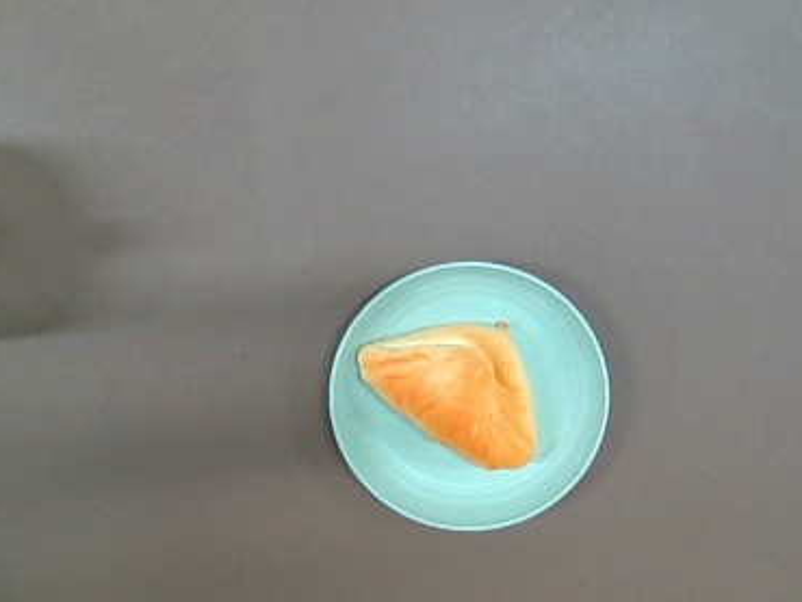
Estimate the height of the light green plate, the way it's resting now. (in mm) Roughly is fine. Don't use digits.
twenty-two millimetres

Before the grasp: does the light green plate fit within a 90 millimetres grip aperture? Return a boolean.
false

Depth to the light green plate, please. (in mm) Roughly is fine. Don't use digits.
six hundred fifteen millimetres

